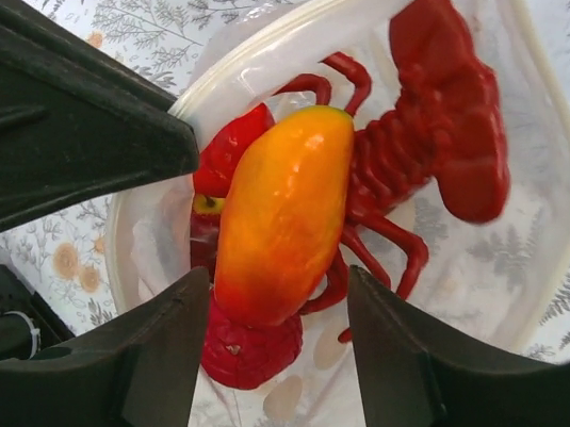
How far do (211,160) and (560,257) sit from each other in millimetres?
230

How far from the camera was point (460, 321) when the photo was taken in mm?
291

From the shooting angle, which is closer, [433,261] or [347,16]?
[347,16]

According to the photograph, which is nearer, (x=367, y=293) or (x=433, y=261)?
(x=367, y=293)

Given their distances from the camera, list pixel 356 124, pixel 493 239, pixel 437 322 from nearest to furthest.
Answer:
pixel 437 322, pixel 493 239, pixel 356 124

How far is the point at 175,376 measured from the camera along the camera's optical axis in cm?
10.3

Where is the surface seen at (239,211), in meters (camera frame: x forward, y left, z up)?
(0.178, 0.019, 0.001)

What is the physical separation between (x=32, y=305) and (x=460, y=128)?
0.50 m

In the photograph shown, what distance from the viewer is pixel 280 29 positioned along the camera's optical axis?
0.326 feet

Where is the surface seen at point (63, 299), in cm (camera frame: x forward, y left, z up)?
(45.0, 24.2, -9.4)

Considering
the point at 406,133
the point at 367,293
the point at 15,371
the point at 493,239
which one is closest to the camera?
the point at 15,371

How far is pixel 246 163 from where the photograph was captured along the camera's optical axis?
18.2cm

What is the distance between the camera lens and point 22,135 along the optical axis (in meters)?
0.09

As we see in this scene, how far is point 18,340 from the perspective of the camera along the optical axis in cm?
42.8

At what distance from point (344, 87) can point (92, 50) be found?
0.24 meters

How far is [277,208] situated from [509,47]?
22.7 centimetres

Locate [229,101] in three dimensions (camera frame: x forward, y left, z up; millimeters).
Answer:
(104, 14, 28)

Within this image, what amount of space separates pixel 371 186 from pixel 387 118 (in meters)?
0.03

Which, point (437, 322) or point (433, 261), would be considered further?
point (433, 261)

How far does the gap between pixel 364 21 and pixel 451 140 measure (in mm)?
47

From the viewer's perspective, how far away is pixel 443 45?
0.13 m

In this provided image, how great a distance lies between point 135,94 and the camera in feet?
0.33

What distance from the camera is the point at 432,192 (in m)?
0.30
